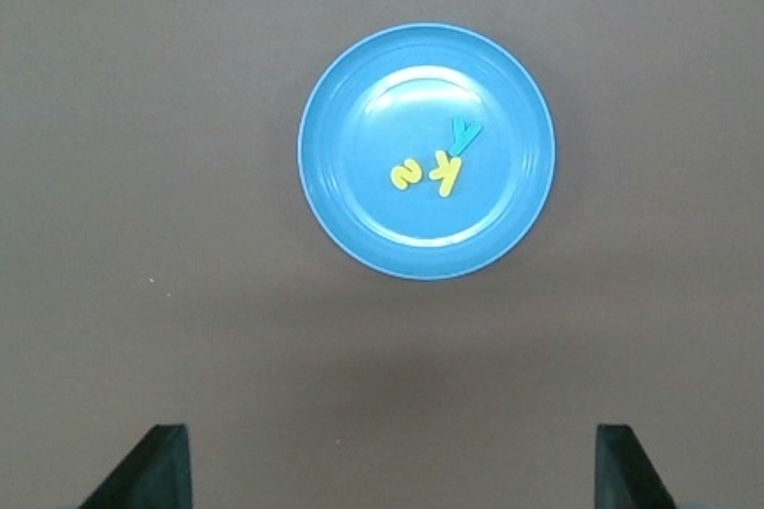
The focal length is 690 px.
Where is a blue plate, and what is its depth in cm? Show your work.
Location: (426, 135)
Endpoints: (426, 23), (426, 279)
Apparent size = 279 - 23 = 256 px
Real size: about 19.8 cm
Depth = focal length * real size / apparent size = 690 * 19.8 / 256 = 53.4 cm
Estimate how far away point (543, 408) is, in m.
0.57
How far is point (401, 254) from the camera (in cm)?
54.5
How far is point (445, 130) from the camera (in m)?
0.55
